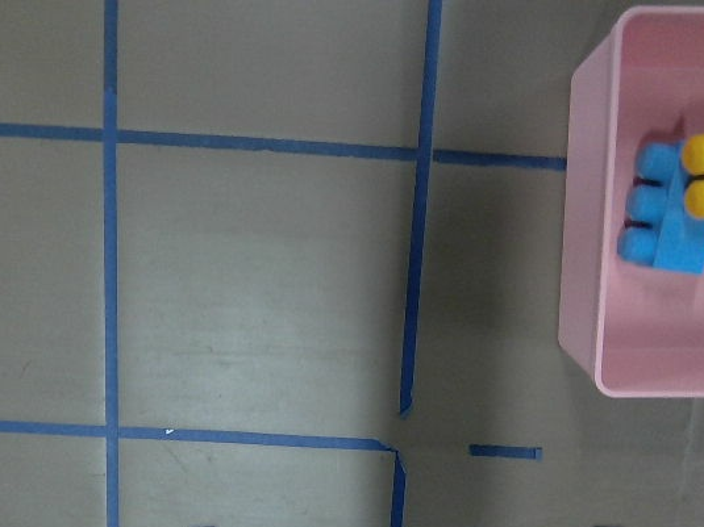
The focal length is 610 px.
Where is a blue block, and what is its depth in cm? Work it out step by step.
Pixel: (671, 242)
Opposite edges: (659, 269), (681, 167)
Size in pixels = √((681 - 659)² + (269 - 167)²) = 104 px
Physical size ≈ 7.4 cm
Depth = focal length × physical size / size in pixels = 610 × 7.4 / 104 = 43.4 cm
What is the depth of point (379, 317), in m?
0.496
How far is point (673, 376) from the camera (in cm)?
42.5
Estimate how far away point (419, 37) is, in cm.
45.8
